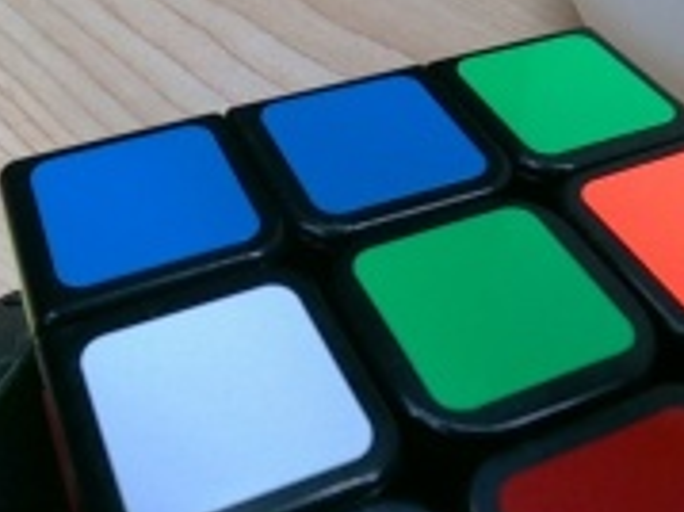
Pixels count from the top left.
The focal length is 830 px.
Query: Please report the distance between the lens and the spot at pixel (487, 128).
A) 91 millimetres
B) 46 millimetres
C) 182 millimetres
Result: A)
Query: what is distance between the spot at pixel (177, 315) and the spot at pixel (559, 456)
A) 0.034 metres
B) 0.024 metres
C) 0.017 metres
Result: A)
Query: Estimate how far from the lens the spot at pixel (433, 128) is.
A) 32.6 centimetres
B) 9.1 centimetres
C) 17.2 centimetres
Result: B)
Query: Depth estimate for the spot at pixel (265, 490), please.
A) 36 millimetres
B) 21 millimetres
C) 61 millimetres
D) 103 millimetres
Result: C)
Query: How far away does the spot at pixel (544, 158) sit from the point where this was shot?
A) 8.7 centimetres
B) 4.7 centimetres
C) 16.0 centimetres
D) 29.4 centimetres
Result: A)
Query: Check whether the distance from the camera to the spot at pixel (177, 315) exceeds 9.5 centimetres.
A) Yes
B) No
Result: B)
